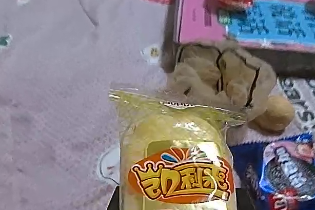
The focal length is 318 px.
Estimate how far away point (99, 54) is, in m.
0.34
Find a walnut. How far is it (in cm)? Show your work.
Pixel: (274, 114)
Edges: (264, 131), (286, 99)
Span in the image = sqrt((286 - 264)**2 + (131 - 99)**2) = 39 px
Physical span ~ 3.4 cm
Distance from the camera = focal length * physical span / span in the image = 318 * 3.4 / 39 = 27.7 cm
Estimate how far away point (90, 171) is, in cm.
23.1
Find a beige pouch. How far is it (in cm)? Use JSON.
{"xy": [222, 75], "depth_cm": 27.5}
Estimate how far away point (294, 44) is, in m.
0.37
